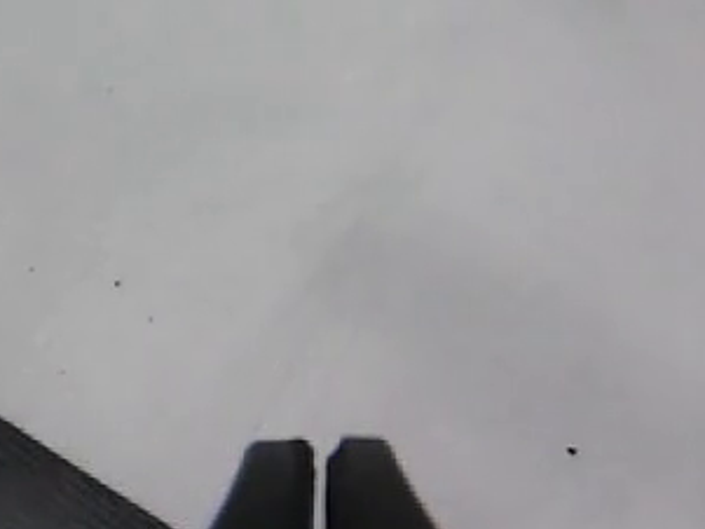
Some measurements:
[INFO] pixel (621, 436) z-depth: 28.5 centimetres
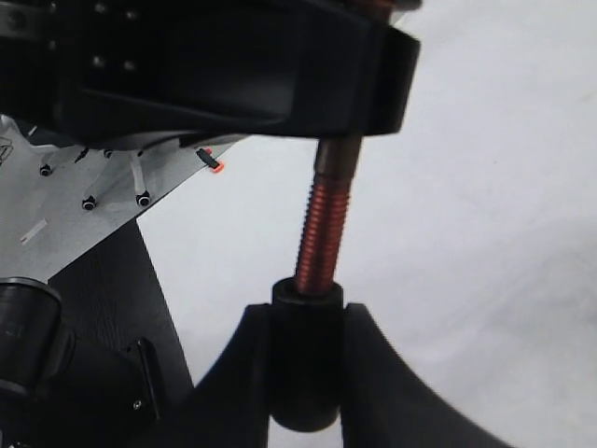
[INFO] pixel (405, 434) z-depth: 6.6 centimetres
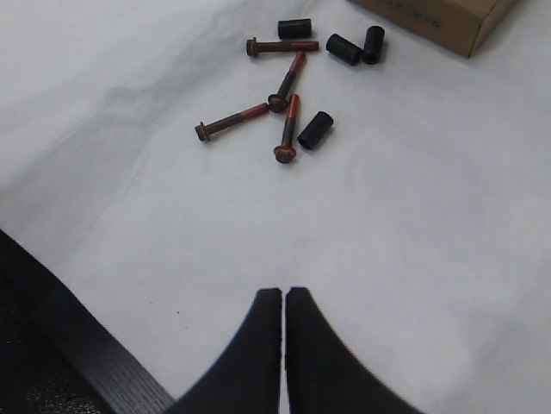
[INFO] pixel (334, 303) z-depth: 30.0 centimetres
